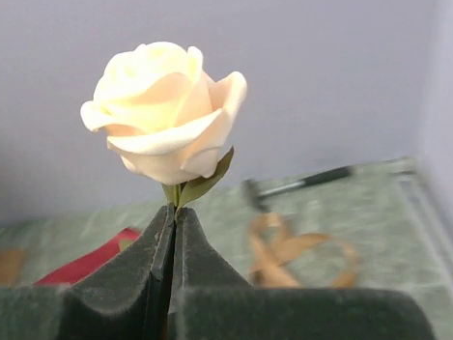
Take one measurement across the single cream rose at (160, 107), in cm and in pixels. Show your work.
True size ≈ 4.1 cm
Edge pixels: (102, 74), (224, 144)
Size in the image = √((224 - 102)² + (144 - 74)²) = 141 px
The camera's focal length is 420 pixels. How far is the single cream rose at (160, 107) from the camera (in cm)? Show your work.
Distance = focal length × true size / size in the image = 420 × 4.1 / 141 = 12.2 cm
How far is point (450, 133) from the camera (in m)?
0.539
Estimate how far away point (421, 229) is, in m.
0.562
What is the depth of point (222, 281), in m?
0.081
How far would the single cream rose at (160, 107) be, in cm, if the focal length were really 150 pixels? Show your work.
Distance = focal length × true size / size in the image = 150 × 4.1 / 141 = 4.4 cm
